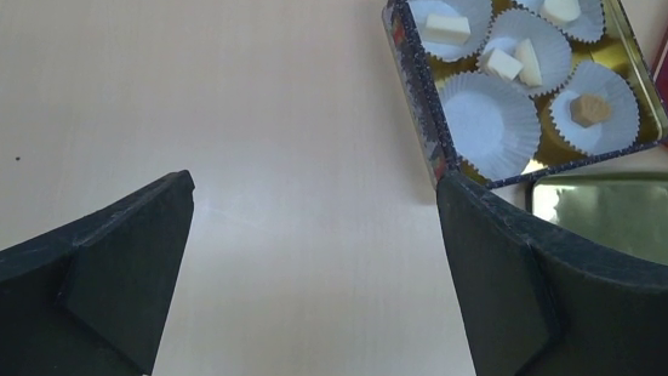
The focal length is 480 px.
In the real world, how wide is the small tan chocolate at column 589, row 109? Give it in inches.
1.2 in
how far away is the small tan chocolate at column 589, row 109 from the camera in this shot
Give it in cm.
37.1 cm
